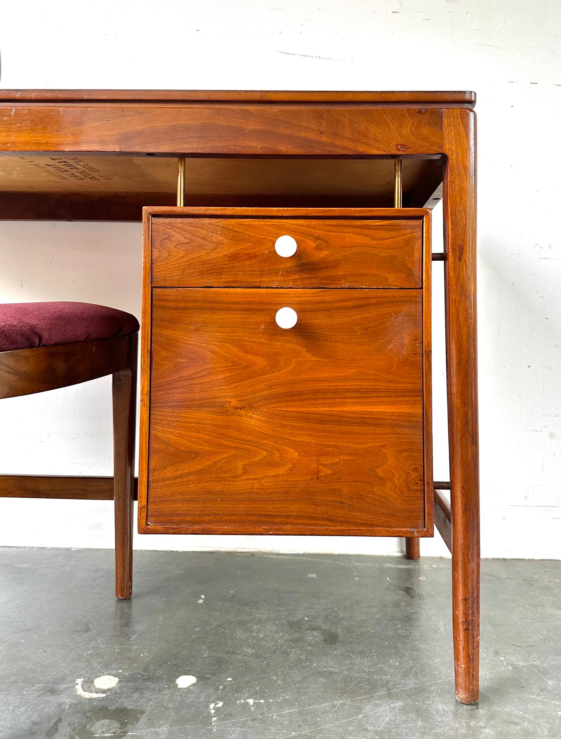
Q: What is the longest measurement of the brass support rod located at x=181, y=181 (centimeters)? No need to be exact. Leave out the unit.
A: 7
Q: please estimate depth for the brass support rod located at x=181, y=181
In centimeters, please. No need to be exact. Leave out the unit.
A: 102
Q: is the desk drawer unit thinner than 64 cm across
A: yep
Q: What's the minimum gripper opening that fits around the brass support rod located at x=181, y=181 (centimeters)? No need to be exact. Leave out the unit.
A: 1
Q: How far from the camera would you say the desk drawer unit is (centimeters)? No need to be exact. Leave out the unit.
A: 99
